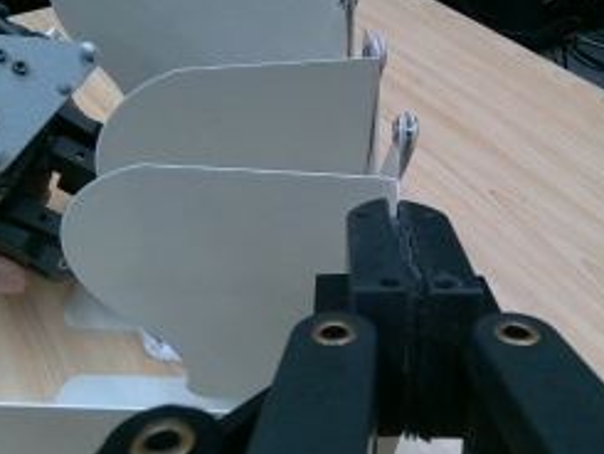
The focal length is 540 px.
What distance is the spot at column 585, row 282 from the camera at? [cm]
Approx. 30.3 cm.
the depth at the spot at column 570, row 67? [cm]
Approx. 165.6 cm.
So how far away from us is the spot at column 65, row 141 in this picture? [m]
Approx. 0.244 m.
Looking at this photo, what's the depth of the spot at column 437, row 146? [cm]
Approx. 38.6 cm.
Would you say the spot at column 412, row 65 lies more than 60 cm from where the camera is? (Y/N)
N.
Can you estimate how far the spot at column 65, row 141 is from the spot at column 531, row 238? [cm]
Approx. 26.4 cm.
